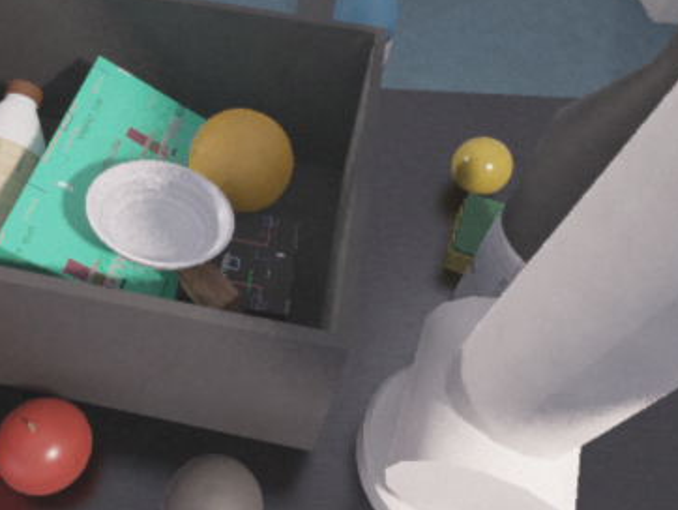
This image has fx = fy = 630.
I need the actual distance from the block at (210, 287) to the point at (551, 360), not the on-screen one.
213 mm
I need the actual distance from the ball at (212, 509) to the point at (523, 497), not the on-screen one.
179 mm
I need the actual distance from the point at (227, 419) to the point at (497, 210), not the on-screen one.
318 mm
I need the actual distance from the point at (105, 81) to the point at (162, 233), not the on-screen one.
169 mm
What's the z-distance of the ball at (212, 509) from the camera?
385 mm
